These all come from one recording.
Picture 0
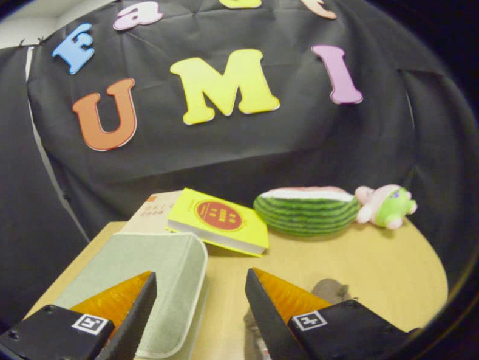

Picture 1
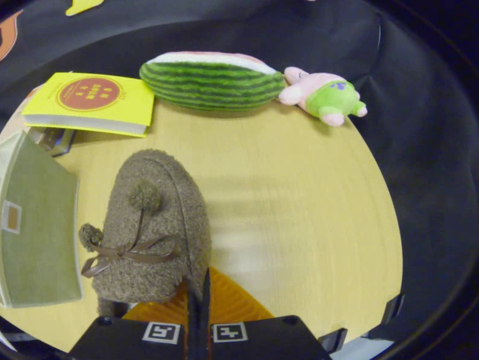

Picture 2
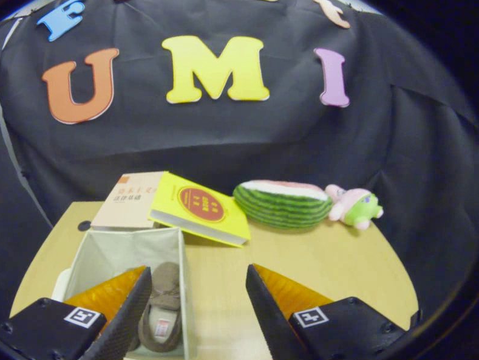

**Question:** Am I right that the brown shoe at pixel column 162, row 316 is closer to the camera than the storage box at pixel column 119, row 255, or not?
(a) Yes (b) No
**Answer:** (a) Yes

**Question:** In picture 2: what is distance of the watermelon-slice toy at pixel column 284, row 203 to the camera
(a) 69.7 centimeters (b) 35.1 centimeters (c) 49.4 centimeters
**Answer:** (c) 49.4 centimeters

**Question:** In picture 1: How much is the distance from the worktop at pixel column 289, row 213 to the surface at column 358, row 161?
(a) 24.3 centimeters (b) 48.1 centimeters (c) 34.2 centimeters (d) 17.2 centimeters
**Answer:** (a) 24.3 centimeters

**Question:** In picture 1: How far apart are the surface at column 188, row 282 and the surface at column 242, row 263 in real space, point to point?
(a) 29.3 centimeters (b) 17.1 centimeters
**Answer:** (b) 17.1 centimeters

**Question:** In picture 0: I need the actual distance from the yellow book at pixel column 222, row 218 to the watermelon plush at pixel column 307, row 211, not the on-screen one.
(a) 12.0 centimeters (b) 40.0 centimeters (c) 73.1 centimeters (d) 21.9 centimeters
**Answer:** (d) 21.9 centimeters

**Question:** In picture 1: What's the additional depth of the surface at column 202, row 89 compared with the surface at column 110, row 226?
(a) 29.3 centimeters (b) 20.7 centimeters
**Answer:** (b) 20.7 centimeters

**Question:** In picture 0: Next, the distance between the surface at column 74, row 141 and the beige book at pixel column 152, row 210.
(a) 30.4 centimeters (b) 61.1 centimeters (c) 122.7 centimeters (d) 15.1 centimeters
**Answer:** (b) 61.1 centimeters

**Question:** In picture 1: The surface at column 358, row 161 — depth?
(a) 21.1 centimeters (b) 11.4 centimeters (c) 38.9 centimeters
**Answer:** (c) 38.9 centimeters

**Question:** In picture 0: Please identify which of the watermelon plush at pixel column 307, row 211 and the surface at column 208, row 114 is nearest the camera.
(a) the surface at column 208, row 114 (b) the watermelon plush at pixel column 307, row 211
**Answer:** (b) the watermelon plush at pixel column 307, row 211

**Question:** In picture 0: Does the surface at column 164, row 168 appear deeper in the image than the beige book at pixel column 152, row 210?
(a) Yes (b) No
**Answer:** (a) Yes

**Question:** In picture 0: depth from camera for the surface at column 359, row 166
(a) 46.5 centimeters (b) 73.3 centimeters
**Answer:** (b) 73.3 centimeters

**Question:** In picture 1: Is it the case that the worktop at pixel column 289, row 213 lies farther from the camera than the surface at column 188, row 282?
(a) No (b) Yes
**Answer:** (b) Yes

